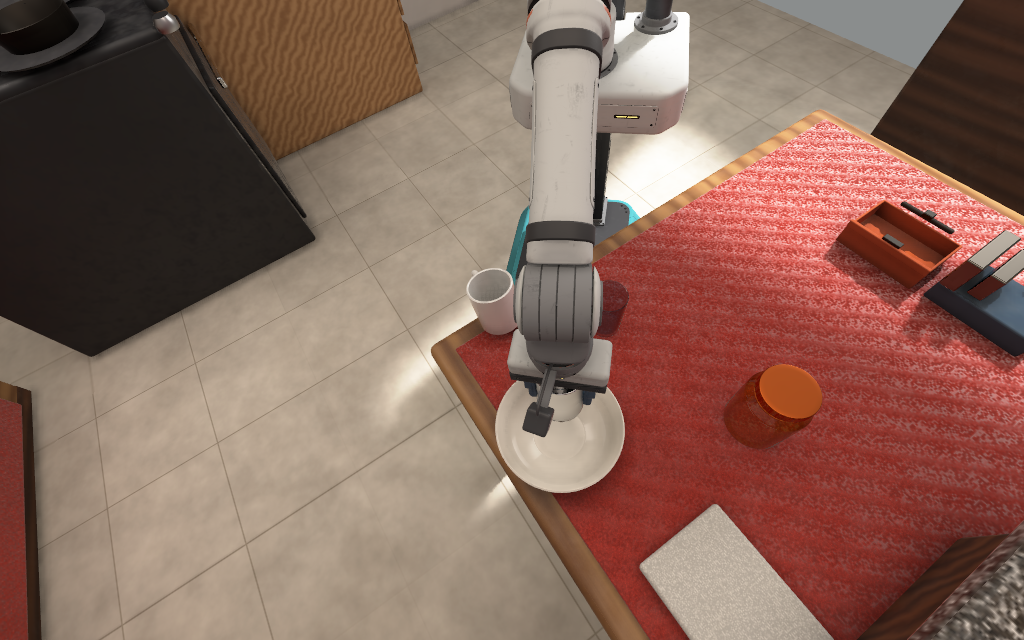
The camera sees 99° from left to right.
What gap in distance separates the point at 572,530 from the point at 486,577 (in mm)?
779

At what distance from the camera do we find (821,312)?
0.737 meters

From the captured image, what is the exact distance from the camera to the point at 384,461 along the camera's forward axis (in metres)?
1.440

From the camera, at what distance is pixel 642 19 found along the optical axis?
0.914 metres

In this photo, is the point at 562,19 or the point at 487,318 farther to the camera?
the point at 487,318

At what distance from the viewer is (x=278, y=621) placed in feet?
4.077

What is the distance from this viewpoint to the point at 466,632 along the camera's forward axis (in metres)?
1.184

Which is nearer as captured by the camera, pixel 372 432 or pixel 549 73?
pixel 549 73

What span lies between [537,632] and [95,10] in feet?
6.956

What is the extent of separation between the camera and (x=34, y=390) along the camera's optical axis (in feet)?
5.664

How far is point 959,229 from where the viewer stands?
2.592 feet

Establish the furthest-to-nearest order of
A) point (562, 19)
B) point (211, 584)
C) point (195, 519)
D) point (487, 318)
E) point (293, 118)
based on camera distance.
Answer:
point (293, 118), point (195, 519), point (211, 584), point (487, 318), point (562, 19)

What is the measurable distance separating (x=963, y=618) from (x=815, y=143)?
87.2cm

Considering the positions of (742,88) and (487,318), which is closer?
(487,318)

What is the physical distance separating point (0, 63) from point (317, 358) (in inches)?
44.54

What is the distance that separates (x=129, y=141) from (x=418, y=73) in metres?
1.643

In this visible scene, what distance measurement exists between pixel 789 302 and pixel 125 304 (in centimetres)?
218.8

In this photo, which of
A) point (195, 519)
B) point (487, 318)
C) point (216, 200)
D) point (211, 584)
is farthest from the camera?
point (216, 200)

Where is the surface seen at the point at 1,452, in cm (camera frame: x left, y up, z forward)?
(171.1, -44.4, 146.3)

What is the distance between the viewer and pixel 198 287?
5.943ft

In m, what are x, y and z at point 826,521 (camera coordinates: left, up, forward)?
(-0.422, -0.270, 0.585)

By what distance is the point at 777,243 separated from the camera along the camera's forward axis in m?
0.816

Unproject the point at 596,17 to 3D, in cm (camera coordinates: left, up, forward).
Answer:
(-6.8, 24.5, 35.4)
